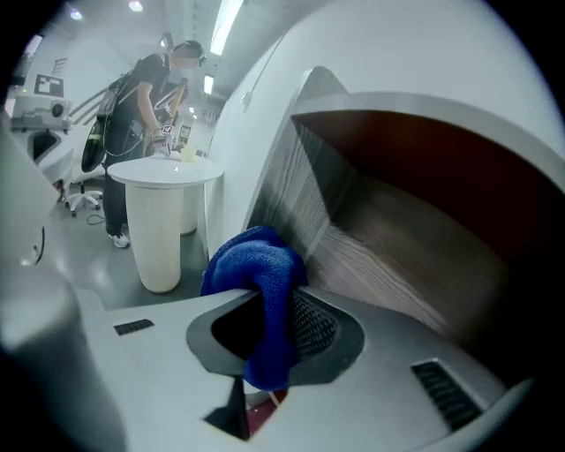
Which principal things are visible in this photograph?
A blue cloth, a round white table, a wood-grain shelf, a person and a wheeled chair
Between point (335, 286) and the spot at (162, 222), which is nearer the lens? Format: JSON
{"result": "point (335, 286)"}
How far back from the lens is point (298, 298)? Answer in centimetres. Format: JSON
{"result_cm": 8.6}
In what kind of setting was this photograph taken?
An indoor room with white walls and a grey floor
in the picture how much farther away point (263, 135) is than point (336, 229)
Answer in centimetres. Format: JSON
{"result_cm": 29.6}
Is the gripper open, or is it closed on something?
The gripper appears to be closed on a soft item.
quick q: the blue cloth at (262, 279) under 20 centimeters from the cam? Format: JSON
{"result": true}
